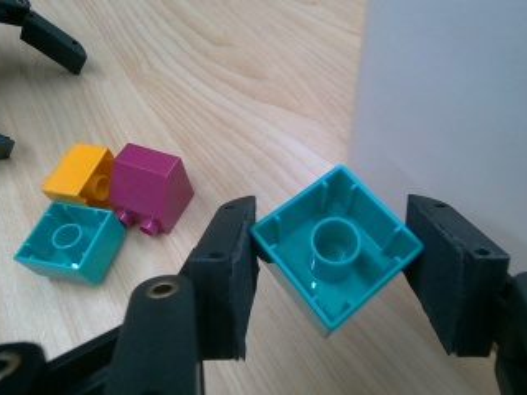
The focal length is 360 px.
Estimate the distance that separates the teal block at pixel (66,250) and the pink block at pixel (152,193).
About 4.5 centimetres.
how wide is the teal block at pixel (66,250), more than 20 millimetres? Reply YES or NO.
YES.
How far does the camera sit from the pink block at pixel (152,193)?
About 17.4 centimetres.
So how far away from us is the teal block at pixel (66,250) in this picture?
About 16.1 centimetres.
